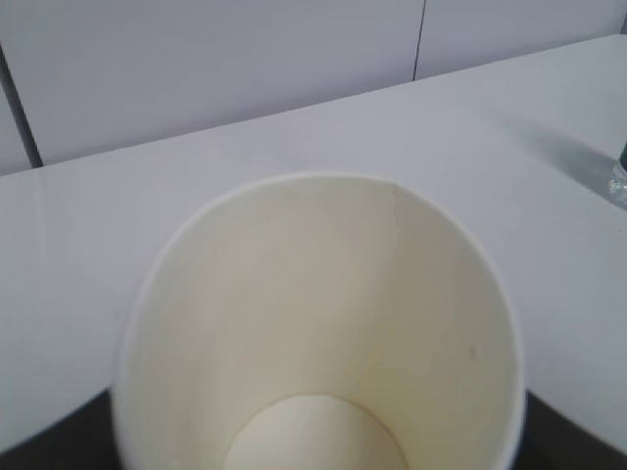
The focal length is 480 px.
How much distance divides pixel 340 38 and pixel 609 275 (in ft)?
0.988

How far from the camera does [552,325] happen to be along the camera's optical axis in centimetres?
25.0

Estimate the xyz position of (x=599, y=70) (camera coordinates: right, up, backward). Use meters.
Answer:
(0.322, 0.167, -0.549)

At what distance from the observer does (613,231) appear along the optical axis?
0.313 meters

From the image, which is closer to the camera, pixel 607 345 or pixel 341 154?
pixel 607 345

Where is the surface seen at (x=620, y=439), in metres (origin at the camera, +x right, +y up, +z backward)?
(0.128, -0.092, -0.202)

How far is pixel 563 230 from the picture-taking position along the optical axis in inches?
12.38

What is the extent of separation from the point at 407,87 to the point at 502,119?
10.4 cm

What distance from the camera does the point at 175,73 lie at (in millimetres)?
387

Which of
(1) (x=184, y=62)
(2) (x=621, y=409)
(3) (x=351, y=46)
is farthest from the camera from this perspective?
(3) (x=351, y=46)

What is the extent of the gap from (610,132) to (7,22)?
476 millimetres

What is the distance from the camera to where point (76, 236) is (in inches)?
11.87

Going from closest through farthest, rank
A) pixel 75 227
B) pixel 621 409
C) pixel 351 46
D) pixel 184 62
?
pixel 621 409, pixel 75 227, pixel 184 62, pixel 351 46

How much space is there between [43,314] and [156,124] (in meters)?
0.198

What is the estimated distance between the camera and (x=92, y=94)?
0.362m

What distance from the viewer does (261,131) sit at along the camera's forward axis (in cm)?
41.5

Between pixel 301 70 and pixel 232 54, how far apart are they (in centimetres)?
7.1

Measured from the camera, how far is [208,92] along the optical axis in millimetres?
411

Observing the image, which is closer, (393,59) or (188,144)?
(188,144)

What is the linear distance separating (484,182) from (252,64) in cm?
21.7

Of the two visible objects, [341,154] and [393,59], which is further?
[393,59]

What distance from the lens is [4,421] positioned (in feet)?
0.670

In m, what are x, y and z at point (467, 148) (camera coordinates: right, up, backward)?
(0.127, 0.058, -0.400)
